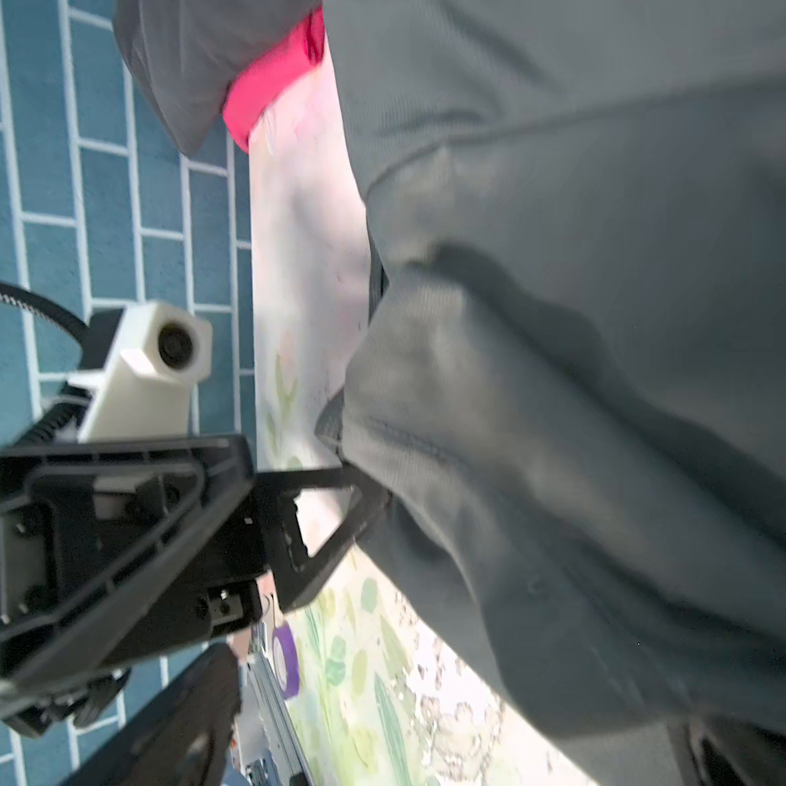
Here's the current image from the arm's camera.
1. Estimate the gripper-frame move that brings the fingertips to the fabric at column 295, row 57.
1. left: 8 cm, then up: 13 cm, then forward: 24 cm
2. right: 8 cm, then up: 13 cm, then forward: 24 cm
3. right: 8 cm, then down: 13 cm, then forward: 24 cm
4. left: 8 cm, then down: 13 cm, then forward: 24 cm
1. left: 8 cm, then up: 13 cm, then forward: 24 cm
